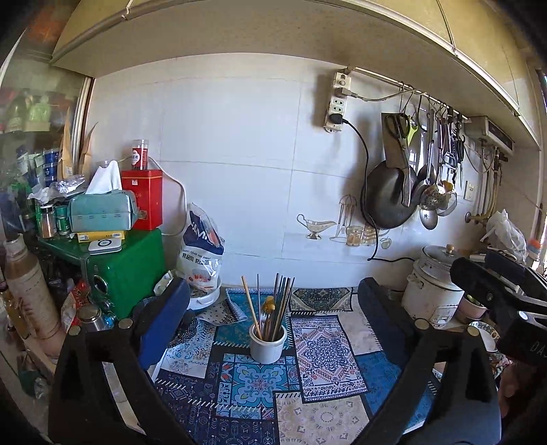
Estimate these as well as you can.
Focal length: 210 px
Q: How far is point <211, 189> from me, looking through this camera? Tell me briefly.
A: Roughly 641 millimeters from the viewpoint.
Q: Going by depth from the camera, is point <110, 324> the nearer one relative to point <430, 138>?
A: Yes
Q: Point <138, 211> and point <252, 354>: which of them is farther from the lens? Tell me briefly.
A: Point <138, 211> is the farther one.
